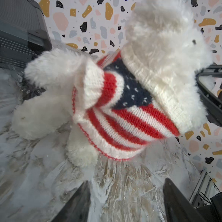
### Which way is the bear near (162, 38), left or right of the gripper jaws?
Right

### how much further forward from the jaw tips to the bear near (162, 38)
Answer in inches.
~2.5 inches

